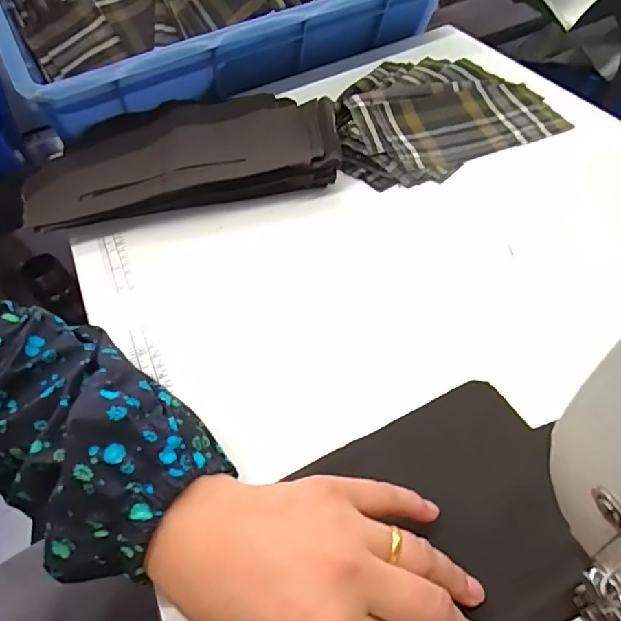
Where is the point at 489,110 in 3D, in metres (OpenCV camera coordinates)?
(0.186, -0.208, 0.514)

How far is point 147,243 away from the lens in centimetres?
47.0

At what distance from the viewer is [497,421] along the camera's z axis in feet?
1.003

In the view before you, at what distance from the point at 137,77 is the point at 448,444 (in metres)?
0.482

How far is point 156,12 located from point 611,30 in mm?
1142

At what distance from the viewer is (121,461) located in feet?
0.772

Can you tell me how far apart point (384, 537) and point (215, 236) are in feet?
1.079

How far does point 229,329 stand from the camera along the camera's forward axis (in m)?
0.538

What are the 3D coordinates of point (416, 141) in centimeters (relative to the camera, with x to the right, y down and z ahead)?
(10.4, -16.6, 48.5)

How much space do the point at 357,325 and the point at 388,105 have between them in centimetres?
23.1

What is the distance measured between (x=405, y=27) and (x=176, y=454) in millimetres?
626

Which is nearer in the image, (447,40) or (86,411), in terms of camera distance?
(86,411)

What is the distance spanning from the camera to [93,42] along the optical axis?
574 mm

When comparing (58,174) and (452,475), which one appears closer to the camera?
(452,475)

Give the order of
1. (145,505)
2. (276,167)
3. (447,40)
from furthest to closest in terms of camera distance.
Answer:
(447,40)
(276,167)
(145,505)

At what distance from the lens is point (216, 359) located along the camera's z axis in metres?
0.550

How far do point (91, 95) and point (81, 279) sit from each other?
7.96 inches

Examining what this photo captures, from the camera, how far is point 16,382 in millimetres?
271

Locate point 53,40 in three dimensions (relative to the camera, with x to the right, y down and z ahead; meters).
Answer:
(-0.299, -0.313, 0.574)

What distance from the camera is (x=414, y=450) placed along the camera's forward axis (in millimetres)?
305

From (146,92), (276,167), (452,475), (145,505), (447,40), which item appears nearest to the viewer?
(145,505)

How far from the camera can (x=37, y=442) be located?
25.2 centimetres

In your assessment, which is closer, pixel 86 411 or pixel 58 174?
pixel 86 411
